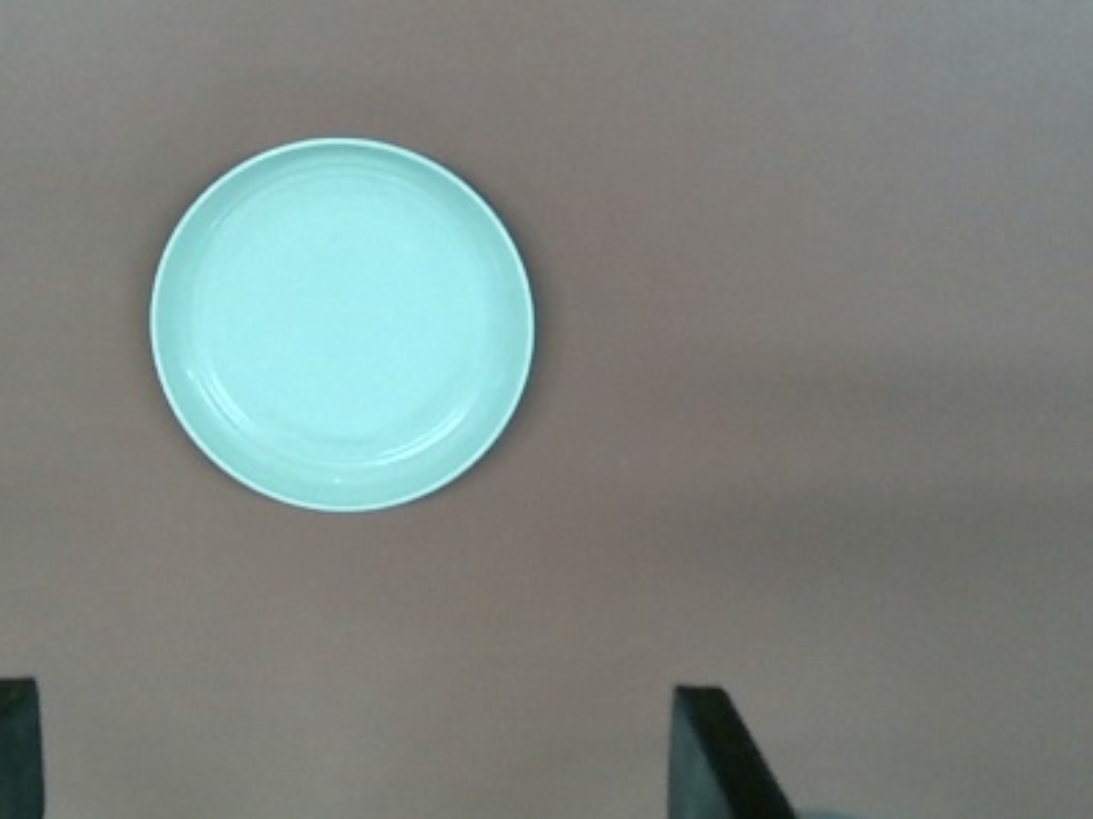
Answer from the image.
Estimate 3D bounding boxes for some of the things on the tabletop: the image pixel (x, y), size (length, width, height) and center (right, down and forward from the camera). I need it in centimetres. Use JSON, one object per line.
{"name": "turquoise plate", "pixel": [338, 325], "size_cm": [19.4, 19.3, 1.7], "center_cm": [-10.7, -4.3, 56.1]}

